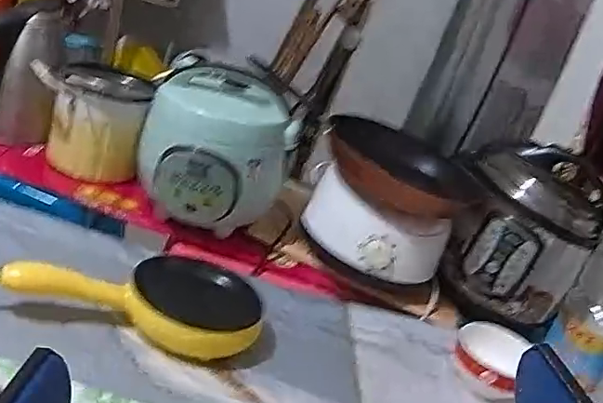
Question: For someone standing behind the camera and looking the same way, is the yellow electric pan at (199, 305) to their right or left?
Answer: left

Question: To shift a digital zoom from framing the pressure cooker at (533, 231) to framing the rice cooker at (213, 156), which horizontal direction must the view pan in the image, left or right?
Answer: left

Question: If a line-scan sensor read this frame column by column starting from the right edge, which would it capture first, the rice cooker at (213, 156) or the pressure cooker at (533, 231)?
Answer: the pressure cooker

